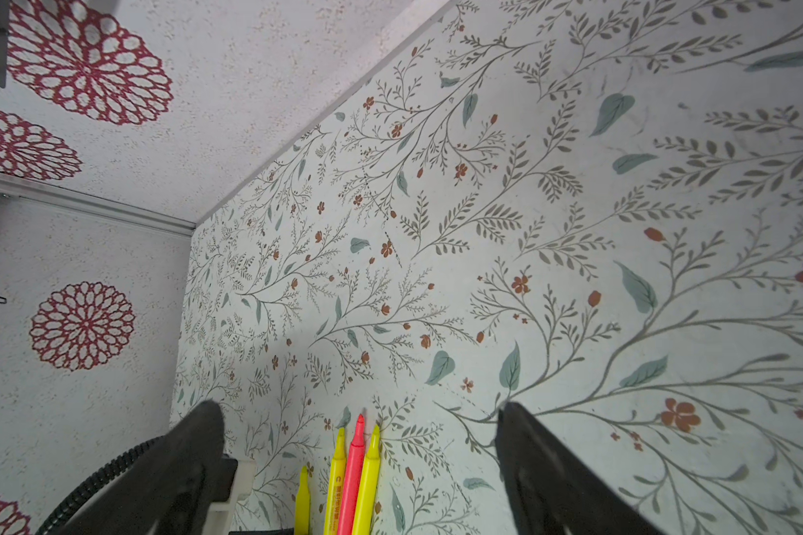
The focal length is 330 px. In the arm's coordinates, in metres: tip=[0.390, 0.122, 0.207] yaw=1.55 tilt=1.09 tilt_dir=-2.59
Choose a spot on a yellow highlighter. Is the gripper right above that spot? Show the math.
Yellow highlighter: at (371, 460)
Spot straight below the gripper: (560, 391)
Gap right in the picture ≈ -0.166 m
Gap up in the picture ≈ -0.059 m
Picture right, in the arm's axes = (cos(yaw), sin(yaw)) = (cos(1.55), sin(1.55)) = (0.021, 1.000)
Picture up, in the arm's axes = (-sin(yaw), cos(yaw)) = (-1.000, 0.021)
Move = gap right * picture right + gap up * picture up = -0.166 * (0.021, 1.000) + (-0.059) * (-1.000, 0.021) = (0.056, -0.167) m
New position = tip + move = (0.390, 0.122) + (0.056, -0.167) = (0.446, -0.045) m
Distance to move = sqrt(0.056^2 + (-0.167)^2) = 0.176 m
Lined up (within 0.02 m)? 0.176 >= 0.02, so no
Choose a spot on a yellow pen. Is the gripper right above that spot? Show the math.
Yellow pen: at (303, 501)
Spot straight below the gripper: (560, 391)
Gap right in the picture ≈ -0.276 m
Gap up in the picture ≈ -0.113 m
Picture right, in the arm's axes = (cos(yaw), sin(yaw)) = (cos(1.55), sin(1.55)) = (0.021, 1.000)
Picture up, in the arm's axes = (-sin(yaw), cos(yaw)) = (-1.000, 0.021)
Move = gap right * picture right + gap up * picture up = -0.276 * (0.021, 1.000) + (-0.113) * (-1.000, 0.021) = (0.107, -0.278) m
New position = tip + move = (0.390, 0.122) + (0.107, -0.278) = (0.497, -0.156) m
Distance to move = sqrt(0.107^2 + (-0.278)^2) = 0.298 m
Lined up (within 0.02 m)? 0.298 >= 0.02, so no
